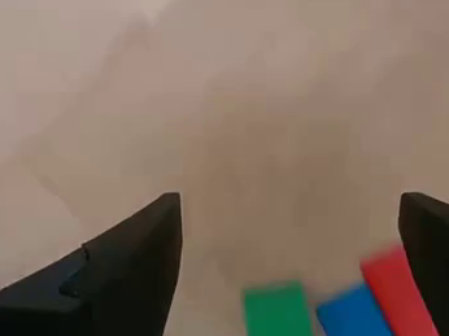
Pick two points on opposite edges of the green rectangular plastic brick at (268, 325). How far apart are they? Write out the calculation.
True size: about 3.3 cm
Endpoints: (246, 329), (310, 318)
Size in pixels = sqrt((310 - 246)^2 + (329 - 318)^2) = 65 px
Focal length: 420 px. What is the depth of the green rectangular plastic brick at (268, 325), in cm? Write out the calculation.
Depth = focal length * true size / size in pixels = 420 * 3.3 / 65 = 21.3 cm
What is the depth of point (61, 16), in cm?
19.2
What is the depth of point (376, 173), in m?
0.209
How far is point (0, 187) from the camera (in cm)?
20.0
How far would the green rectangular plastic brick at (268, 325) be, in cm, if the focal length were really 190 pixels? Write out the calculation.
Depth = focal length * true size / size in pixels = 190 * 3.3 / 65 = 9.6 cm
